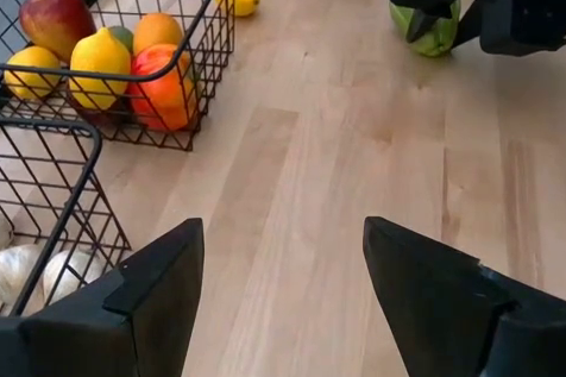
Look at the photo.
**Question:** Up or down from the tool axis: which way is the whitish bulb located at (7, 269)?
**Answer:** It's down.

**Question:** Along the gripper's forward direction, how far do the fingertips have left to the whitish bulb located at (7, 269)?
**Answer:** 14.4 cm in the pointing direction.

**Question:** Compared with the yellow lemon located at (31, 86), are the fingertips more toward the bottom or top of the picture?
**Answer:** The fingertips are closer to the bottom edge than the yellow lemon located at (31, 86).

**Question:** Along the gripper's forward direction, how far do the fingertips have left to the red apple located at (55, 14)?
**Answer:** 36.4 cm in the pointing direction.

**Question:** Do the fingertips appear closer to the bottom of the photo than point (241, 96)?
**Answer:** Yes.

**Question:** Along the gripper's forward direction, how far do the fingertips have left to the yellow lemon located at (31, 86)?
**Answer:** 29.7 cm in the pointing direction.

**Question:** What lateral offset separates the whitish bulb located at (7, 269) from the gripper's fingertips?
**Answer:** It comes to 18.8 cm to the left.

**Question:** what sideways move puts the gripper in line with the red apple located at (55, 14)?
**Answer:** 22.6 cm to the left, more or less.

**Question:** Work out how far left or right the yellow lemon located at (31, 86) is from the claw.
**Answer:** Around 22.9 cm to the left.

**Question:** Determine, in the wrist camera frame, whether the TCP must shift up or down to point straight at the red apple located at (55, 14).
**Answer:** That's a move up.

